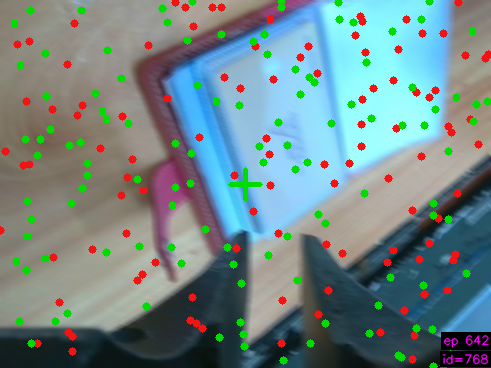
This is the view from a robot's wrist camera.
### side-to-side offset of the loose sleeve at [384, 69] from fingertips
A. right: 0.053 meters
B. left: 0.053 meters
A

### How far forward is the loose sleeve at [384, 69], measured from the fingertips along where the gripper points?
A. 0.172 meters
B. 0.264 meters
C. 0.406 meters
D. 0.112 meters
D

